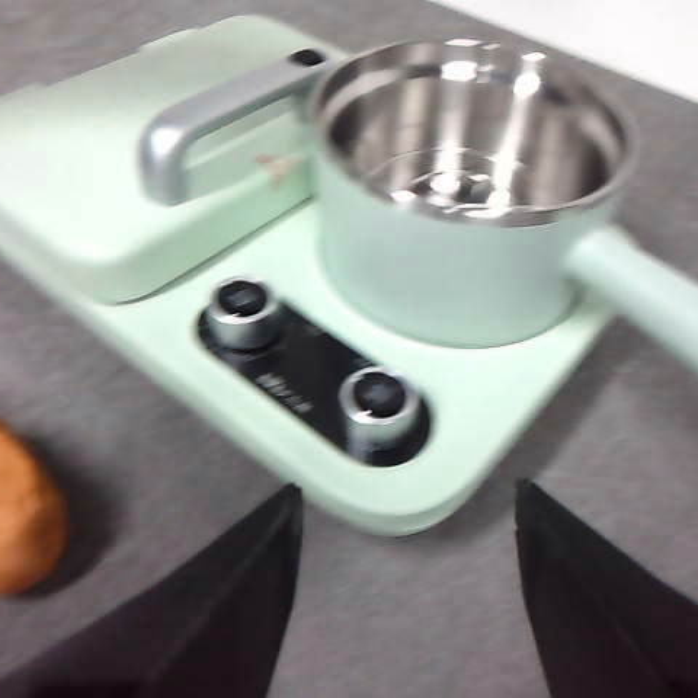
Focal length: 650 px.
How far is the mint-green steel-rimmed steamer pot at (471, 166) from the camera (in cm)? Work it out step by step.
Real span: about 16.6 cm
Edges: (438, 344), (475, 41)
Apparent span = sqrt((475 - 438)^2 + (344 - 41)^2) = 305 px
Distance from the camera = focal length * real span / apparent span = 650 * 16.6 / 305 = 35.4 cm
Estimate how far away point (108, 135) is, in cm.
36.9
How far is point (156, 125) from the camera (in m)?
0.320
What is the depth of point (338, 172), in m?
0.293
